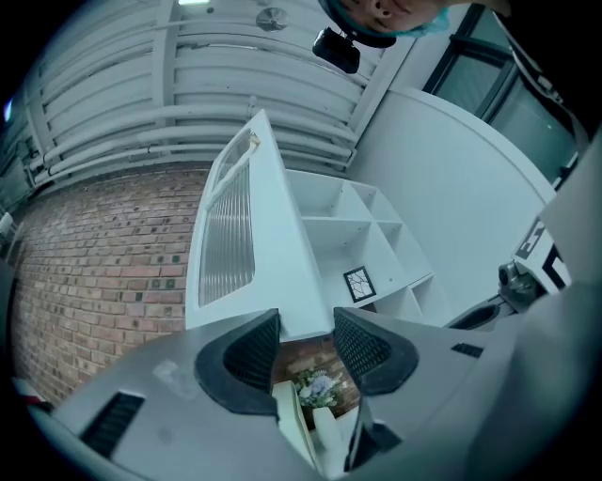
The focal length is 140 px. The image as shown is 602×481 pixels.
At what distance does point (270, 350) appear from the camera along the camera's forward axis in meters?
0.09

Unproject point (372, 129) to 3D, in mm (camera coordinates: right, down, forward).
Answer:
(744, -1177, 1192)

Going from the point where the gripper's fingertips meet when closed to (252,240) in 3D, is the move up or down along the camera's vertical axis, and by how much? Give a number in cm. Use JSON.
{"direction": "up", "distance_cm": 5.3}

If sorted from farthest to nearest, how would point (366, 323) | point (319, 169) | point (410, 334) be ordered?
1. point (319, 169)
2. point (366, 323)
3. point (410, 334)

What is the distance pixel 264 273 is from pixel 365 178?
1588 millimetres

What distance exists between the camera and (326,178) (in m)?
0.73

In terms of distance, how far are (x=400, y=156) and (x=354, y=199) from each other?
0.81 m

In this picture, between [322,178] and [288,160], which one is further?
[288,160]

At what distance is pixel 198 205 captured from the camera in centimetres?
72.4

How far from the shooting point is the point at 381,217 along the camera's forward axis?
869mm

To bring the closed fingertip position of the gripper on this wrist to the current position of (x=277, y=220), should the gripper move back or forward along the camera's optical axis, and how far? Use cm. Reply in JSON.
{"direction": "forward", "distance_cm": 3.1}

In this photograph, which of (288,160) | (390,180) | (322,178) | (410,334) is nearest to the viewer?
(410,334)

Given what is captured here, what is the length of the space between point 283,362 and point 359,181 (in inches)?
65.36

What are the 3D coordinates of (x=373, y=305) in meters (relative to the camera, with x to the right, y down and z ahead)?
(0.381, 0.357, 0.676)

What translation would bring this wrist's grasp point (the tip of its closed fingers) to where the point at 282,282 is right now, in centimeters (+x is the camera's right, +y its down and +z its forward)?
(-2.6, -1.6, 1.1)

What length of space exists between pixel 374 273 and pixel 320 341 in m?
0.39

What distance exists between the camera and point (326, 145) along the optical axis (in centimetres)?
115.7

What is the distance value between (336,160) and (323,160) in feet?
0.53

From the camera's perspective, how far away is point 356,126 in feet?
4.12

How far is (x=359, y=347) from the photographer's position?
7.3 centimetres

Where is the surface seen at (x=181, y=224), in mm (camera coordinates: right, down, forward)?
(-651, -83, 621)

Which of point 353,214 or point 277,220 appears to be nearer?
point 277,220

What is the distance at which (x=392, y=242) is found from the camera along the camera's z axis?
78.5 cm

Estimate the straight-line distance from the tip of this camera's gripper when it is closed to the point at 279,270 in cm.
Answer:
4.2

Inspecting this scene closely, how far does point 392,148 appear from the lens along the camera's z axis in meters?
1.04

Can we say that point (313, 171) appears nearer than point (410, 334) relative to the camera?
No

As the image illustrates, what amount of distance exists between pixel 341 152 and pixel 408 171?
64.5 cm
